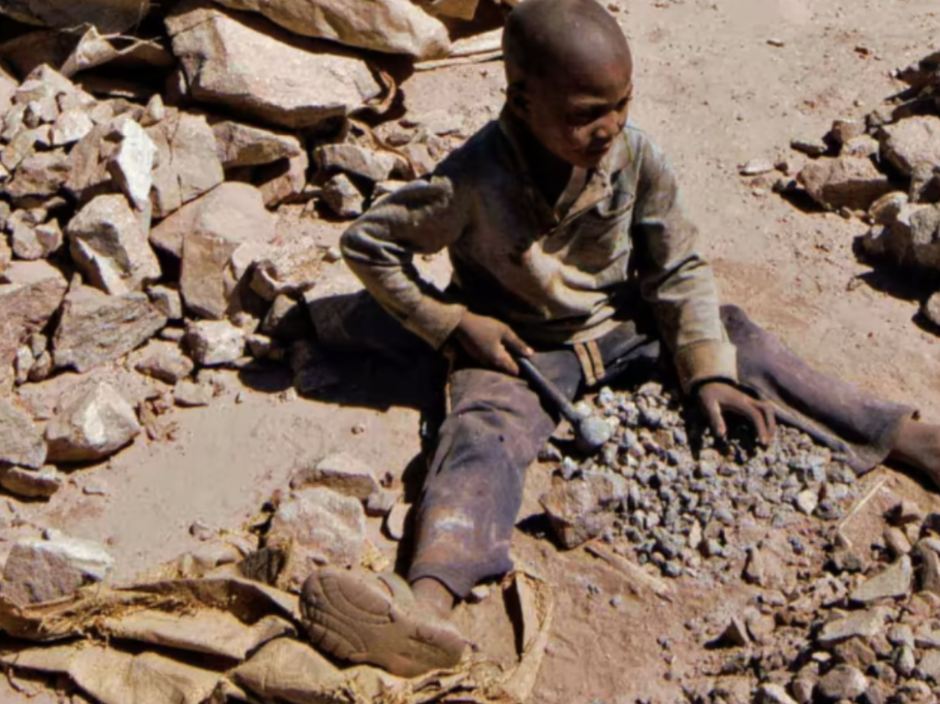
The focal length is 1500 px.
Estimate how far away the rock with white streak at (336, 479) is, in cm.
405.1
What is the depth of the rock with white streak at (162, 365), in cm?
446.1
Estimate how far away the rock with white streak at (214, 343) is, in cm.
450.0
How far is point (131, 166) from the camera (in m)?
4.754
